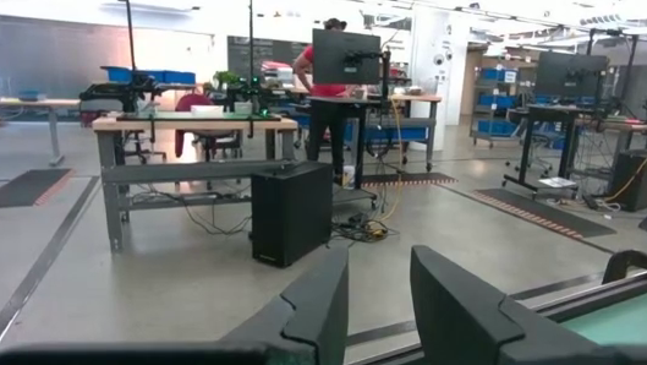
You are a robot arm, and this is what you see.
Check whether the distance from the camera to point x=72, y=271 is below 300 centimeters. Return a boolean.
True
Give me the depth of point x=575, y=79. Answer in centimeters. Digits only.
349.5
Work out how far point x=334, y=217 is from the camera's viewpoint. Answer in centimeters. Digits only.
322.5
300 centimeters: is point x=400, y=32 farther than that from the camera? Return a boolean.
True
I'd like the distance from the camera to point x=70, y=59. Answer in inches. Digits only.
180.1
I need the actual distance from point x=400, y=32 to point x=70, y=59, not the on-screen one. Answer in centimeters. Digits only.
382.0
